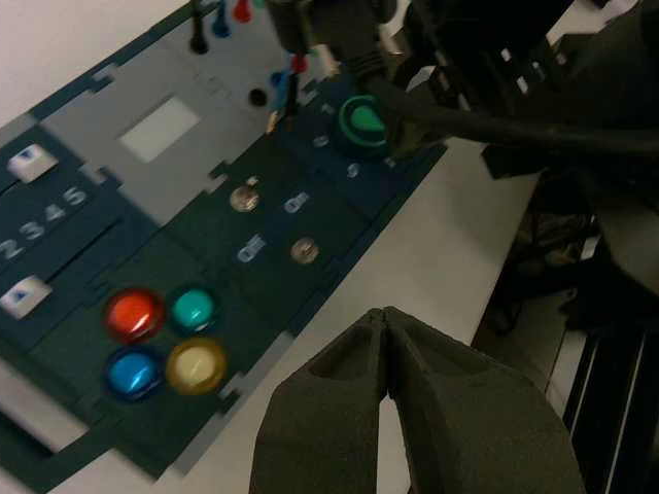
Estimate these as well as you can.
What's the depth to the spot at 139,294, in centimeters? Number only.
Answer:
26.7
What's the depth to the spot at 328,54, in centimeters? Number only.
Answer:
14.6
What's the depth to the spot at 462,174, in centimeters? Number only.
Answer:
45.9
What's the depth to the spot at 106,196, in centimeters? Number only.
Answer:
28.5
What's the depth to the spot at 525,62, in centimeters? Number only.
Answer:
19.8
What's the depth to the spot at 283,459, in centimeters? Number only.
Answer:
6.9
